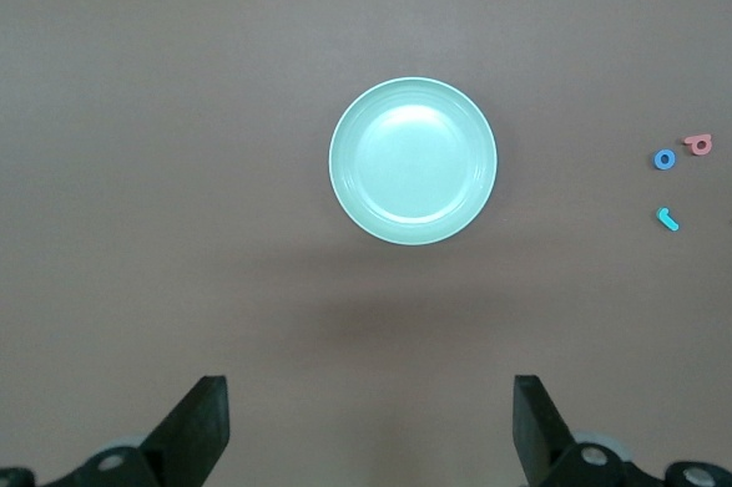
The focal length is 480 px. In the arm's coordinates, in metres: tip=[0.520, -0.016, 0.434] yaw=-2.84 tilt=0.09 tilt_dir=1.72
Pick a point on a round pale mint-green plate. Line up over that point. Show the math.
Round pale mint-green plate: pixel (412, 147)
Where the gripper would land: (399, 190)
Offset right in the picture ≈ 0.015 m
Offset up in the picture ≈ 0.053 m
Picture right, in the arm's axes = (cos(yaw), sin(yaw)) = (cos(-2.84), sin(-2.84)) = (-0.955, -0.297)
Picture up, in the arm's axes = (-sin(yaw), cos(yaw)) = (0.297, -0.955)
Move = offset right * picture right + offset up * picture up = 0.015 * (-0.955, -0.297) + 0.053 * (0.297, -0.955) = (0.001, -0.055) m
New position = tip + move = (0.520, -0.016) + (0.001, -0.055) = (0.521, -0.071) m
Distance to move = sqrt(0.001^2 + (-0.055)^2) = 0.055 m
Lined up before the move (within 0.02 m)? 0.055 >= 0.02, so no
